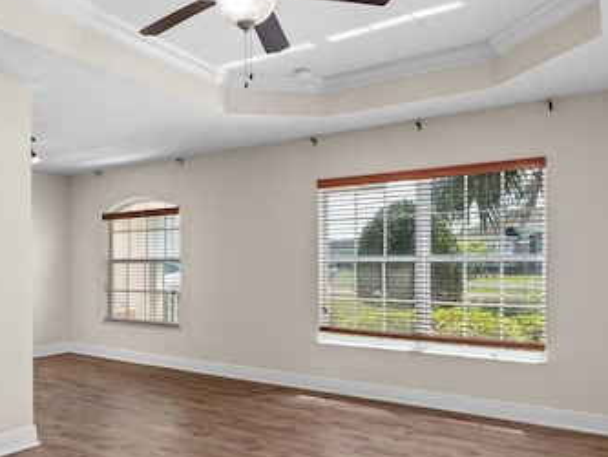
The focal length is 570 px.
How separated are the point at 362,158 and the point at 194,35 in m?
2.18

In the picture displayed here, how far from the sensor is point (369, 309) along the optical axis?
5430 millimetres

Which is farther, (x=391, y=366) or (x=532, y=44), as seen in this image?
(x=391, y=366)

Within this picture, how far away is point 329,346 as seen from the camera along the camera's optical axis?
18.1 ft

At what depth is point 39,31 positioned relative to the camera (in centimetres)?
302

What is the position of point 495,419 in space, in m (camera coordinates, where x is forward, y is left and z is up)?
(4.74, -1.45, -1.50)

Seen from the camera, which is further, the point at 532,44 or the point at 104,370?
the point at 104,370

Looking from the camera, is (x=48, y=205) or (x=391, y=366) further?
(x=48, y=205)

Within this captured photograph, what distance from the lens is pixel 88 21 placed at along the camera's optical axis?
3.33 metres

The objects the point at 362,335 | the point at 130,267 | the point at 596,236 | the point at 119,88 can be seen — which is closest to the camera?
the point at 119,88

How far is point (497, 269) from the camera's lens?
4.91 meters

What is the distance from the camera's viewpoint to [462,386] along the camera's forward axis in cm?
494

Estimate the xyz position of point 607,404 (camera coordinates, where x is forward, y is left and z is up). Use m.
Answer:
(4.49, -2.10, -1.27)

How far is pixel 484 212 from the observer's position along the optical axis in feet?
16.4

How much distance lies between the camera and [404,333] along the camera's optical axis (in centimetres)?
524

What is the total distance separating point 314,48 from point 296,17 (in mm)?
583

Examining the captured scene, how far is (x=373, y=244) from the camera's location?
5444mm

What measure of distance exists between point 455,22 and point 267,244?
279 centimetres

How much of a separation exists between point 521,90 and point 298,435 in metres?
2.93

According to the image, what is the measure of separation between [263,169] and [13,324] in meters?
3.17

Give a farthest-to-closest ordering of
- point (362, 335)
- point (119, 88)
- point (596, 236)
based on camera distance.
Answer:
point (362, 335) > point (596, 236) > point (119, 88)

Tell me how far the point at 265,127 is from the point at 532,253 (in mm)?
2398

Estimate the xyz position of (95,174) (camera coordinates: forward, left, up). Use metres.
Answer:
(7.24, 2.77, 0.72)
